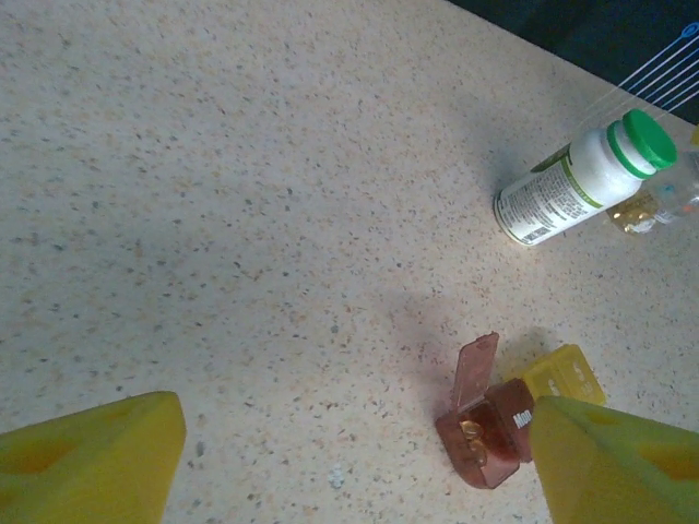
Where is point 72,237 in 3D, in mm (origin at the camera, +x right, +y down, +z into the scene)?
(-123, -11, 187)

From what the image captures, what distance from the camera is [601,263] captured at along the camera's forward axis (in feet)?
1.196

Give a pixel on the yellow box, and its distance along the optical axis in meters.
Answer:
[565,377], 0.255 meters

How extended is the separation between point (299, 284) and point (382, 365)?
63mm

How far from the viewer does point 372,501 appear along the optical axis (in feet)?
0.656

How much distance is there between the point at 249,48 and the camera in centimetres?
27.9

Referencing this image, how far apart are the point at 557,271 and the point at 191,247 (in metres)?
0.271

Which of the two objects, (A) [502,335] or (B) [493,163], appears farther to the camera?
(B) [493,163]

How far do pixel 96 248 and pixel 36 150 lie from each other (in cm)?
5.5

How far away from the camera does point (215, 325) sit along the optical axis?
0.199 meters

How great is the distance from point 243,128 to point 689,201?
0.367m

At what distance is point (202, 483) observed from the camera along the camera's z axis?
0.172 metres

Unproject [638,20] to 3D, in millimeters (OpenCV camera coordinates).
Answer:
(315, -263, 460)

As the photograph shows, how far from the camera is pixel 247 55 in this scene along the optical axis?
27.5cm

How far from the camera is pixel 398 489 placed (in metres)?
0.207

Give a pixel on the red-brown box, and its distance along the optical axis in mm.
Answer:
[497, 438], 220 mm

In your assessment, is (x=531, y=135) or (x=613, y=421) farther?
(x=531, y=135)

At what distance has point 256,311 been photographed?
0.693 ft

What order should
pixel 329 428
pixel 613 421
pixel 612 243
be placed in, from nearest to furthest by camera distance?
pixel 613 421, pixel 329 428, pixel 612 243
